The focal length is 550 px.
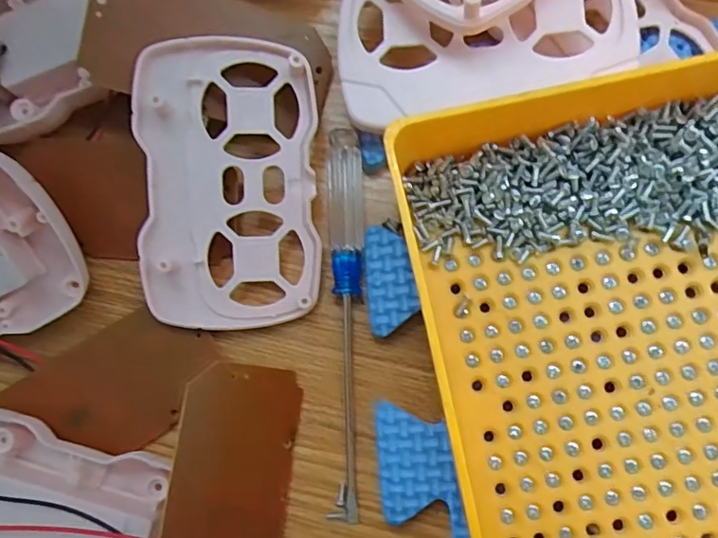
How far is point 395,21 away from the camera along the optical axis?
0.562ft

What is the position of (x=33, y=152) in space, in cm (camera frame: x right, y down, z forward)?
(-10.8, -3.9, 18.2)

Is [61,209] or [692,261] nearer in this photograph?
[692,261]

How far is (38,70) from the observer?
0.187 meters

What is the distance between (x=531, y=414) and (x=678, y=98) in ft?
0.318

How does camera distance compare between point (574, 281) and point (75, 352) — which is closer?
point (574, 281)

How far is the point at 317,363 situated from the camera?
177 mm

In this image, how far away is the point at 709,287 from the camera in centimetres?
15.3

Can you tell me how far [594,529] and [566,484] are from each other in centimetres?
1.3

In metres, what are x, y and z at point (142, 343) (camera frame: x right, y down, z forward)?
(-0.070, 0.024, 0.177)

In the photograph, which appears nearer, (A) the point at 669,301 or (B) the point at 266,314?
(A) the point at 669,301

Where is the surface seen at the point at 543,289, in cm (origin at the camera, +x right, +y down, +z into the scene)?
(5.2, 0.6, 15.7)

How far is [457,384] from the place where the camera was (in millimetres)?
152

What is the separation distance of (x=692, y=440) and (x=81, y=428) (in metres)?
0.176

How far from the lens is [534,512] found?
14.8 cm

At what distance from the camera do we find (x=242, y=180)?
0.174 meters

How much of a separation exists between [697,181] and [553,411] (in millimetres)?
75

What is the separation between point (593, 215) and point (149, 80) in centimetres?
13.7

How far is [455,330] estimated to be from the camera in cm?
15.7

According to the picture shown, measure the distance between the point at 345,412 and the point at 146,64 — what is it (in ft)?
0.403

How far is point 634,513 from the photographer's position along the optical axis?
0.146m
